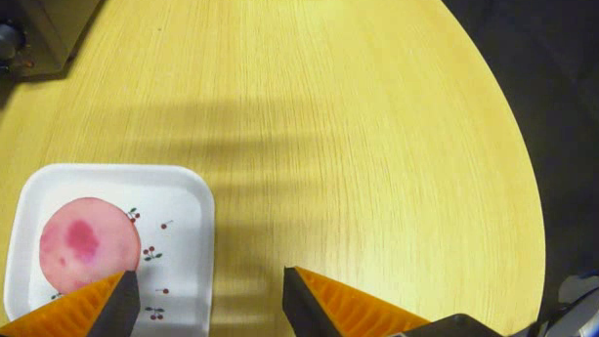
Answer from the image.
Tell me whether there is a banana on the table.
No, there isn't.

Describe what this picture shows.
A gripper with orange and black fingers is above a light wooden table, where a white tray with a cherry pattern holds a round pink object.

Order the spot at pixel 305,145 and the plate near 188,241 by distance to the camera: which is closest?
the plate near 188,241

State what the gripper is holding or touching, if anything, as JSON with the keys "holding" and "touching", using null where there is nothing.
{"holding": null, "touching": null}

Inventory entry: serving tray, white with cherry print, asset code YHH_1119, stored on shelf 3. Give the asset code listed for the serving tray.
YHH_1119

